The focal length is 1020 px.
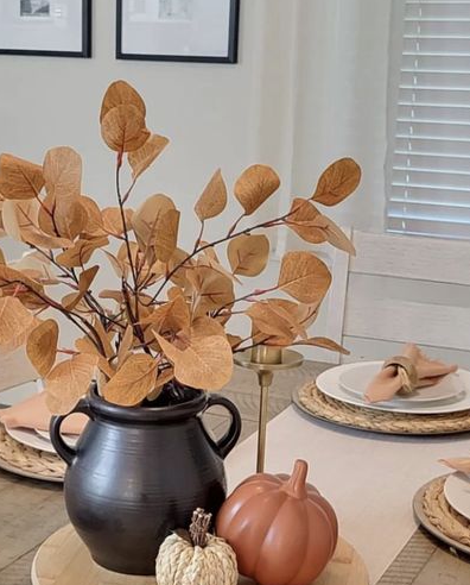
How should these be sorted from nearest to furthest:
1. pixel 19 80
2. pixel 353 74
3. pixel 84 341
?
pixel 84 341
pixel 353 74
pixel 19 80

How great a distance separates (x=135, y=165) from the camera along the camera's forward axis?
0.90 m

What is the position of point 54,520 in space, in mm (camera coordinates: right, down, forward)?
(-204, 257, 1135)

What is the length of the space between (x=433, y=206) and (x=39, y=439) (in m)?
1.77

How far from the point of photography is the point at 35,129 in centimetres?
327

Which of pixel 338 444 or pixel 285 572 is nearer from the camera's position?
pixel 285 572

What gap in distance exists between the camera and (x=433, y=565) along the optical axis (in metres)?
1.08

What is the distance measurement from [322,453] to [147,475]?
1.61ft

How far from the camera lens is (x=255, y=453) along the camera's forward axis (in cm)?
136

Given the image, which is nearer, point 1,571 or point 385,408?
point 1,571

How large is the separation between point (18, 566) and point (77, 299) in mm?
338

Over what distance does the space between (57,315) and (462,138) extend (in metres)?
1.27

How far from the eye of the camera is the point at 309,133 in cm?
277

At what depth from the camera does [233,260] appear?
0.96 metres

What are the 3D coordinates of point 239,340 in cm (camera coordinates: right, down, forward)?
(0, 4, 94)

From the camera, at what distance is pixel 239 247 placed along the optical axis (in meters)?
0.95

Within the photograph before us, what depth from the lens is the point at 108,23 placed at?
308cm

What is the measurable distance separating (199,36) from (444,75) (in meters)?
0.69

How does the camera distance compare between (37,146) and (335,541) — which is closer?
(335,541)

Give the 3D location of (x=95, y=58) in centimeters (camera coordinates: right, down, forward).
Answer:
(-43, -71, 312)

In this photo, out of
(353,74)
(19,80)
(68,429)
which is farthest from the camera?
(19,80)

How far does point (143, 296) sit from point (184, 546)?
0.74ft

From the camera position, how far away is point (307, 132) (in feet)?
9.09
